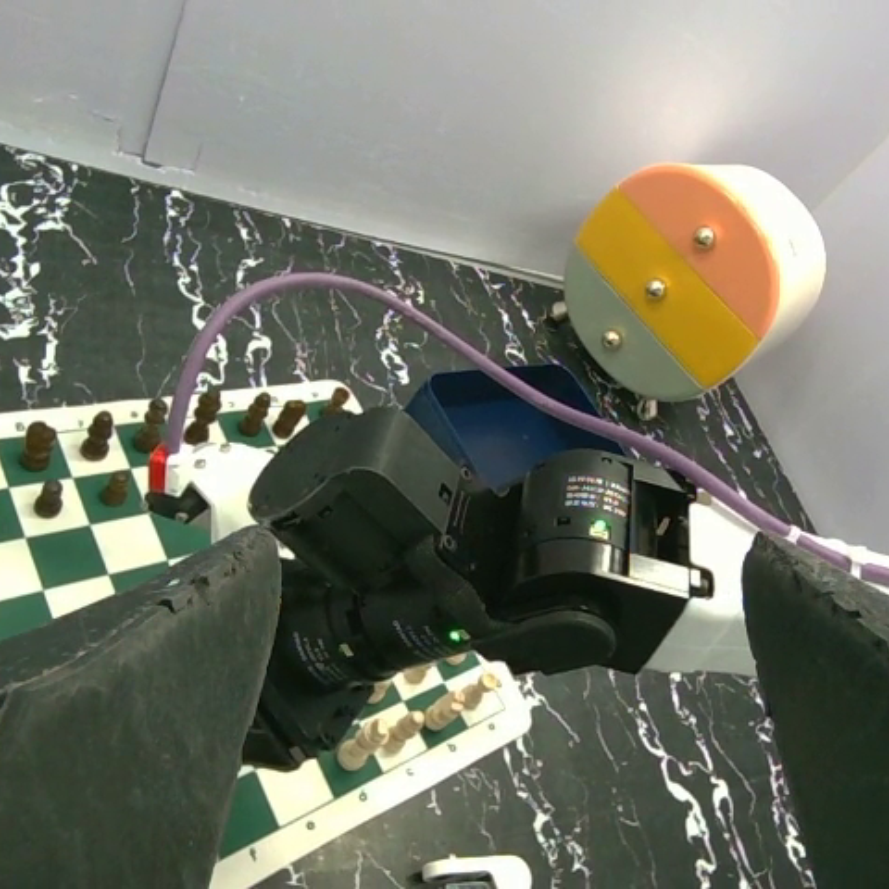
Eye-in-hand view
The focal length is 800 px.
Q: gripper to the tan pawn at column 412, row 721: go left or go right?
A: left
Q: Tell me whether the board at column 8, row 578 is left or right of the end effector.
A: left
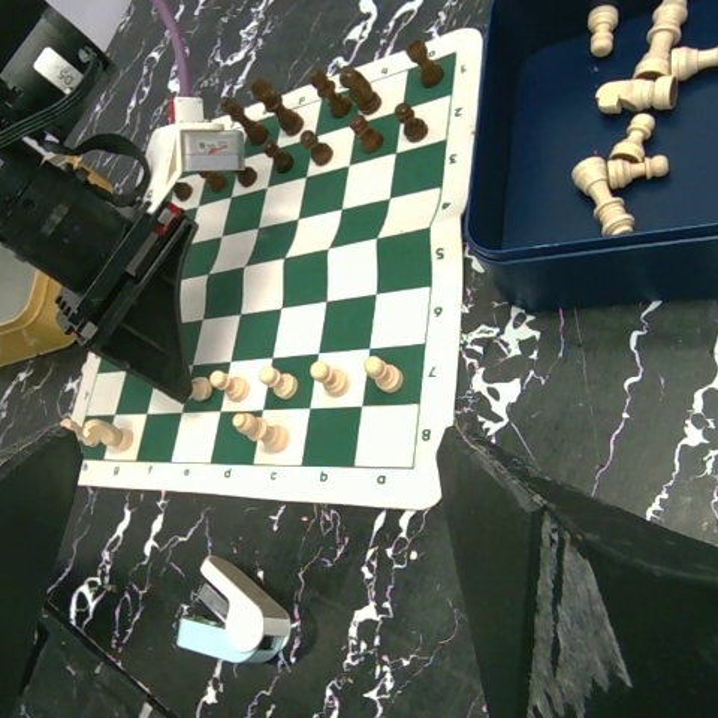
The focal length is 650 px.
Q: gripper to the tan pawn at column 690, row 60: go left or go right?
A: right
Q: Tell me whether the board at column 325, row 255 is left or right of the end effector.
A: right
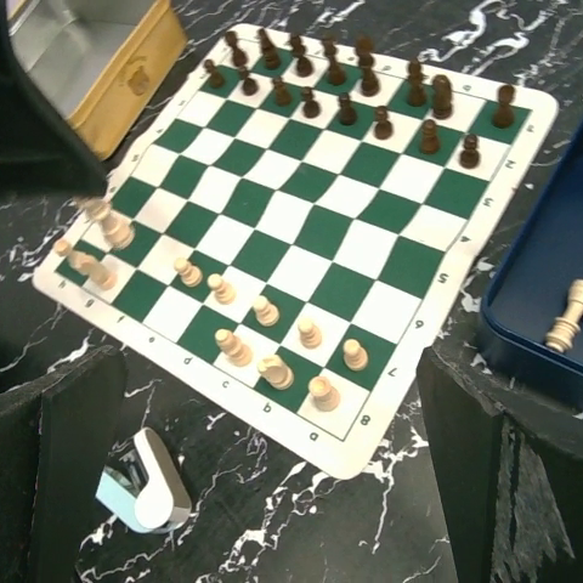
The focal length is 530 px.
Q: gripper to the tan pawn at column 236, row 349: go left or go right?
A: left
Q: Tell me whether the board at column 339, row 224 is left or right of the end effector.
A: right
